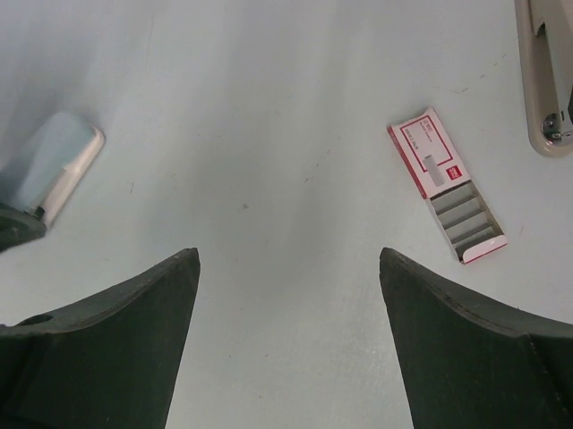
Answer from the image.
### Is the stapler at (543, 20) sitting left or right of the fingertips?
right

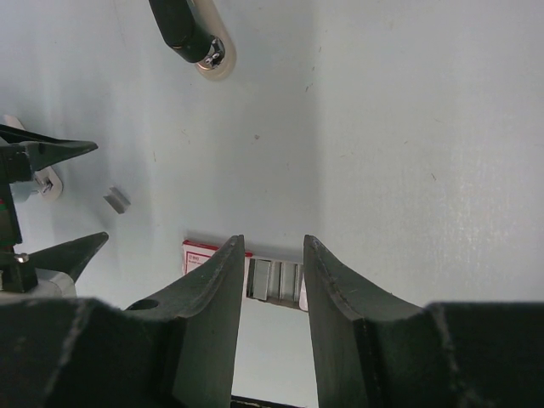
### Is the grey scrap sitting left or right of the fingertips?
left

